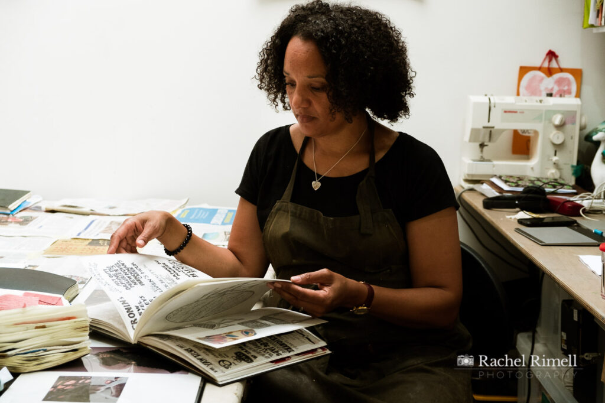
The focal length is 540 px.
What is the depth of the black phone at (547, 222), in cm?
167.1
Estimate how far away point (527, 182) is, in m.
2.074
